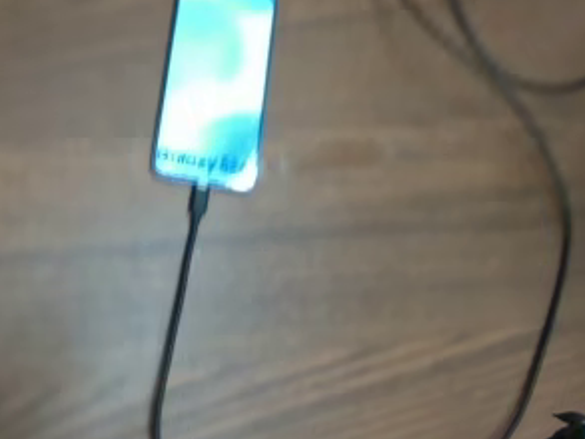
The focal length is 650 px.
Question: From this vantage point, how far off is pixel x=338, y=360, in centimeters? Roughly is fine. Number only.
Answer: 47

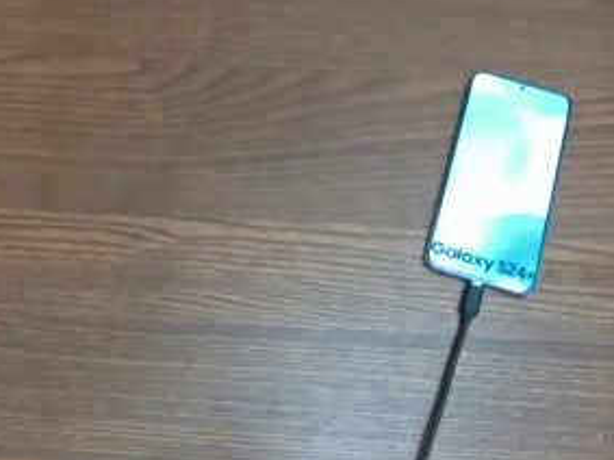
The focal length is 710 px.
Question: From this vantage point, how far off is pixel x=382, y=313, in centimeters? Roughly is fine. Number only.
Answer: 46

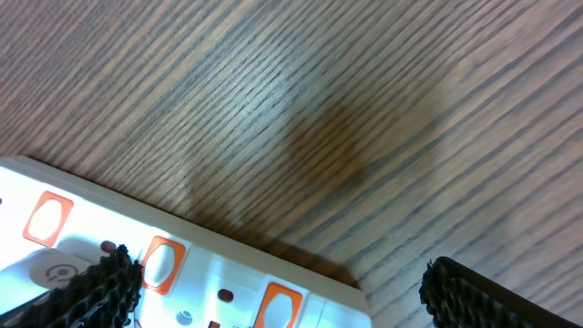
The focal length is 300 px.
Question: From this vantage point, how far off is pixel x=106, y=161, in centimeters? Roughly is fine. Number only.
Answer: 15

